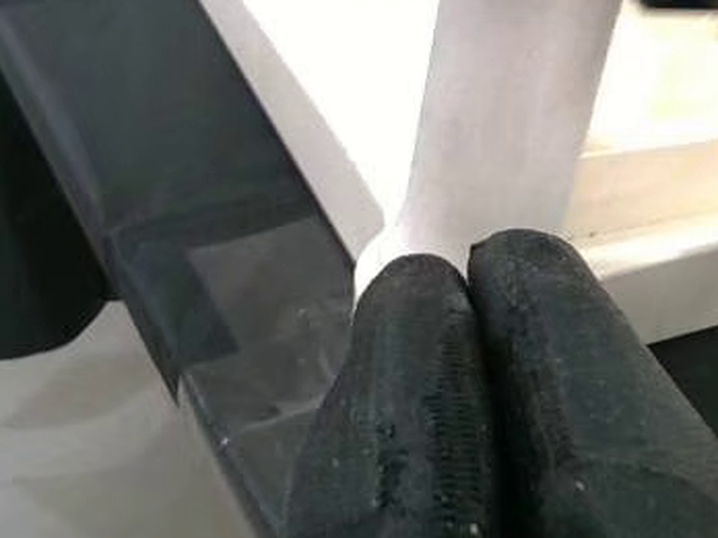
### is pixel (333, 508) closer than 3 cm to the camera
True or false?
False

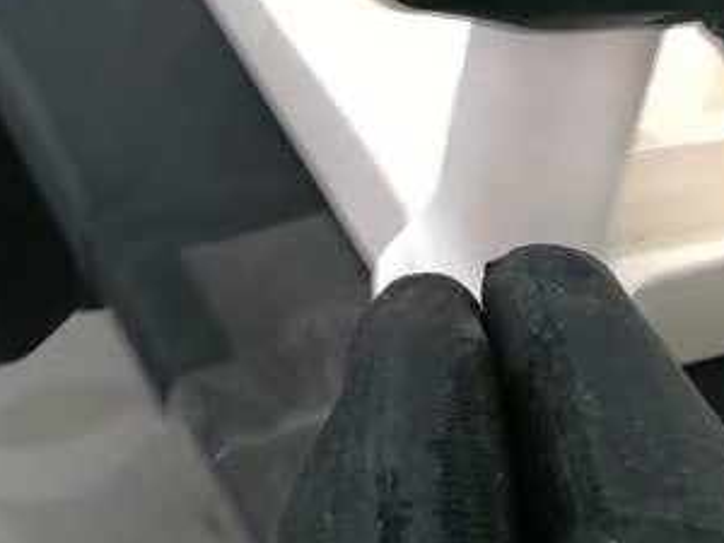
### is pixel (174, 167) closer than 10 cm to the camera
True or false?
False

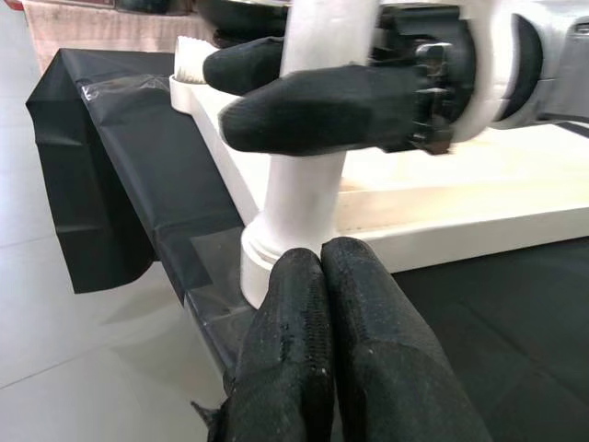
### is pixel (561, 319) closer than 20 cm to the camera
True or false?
False

